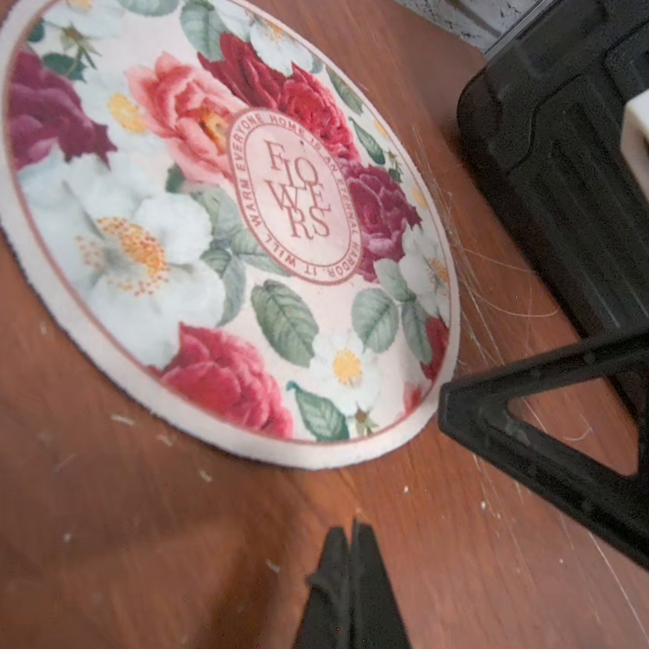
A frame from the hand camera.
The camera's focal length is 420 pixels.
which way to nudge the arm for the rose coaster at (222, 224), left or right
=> left
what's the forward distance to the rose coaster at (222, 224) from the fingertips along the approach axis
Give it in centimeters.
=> 6.2 centimeters
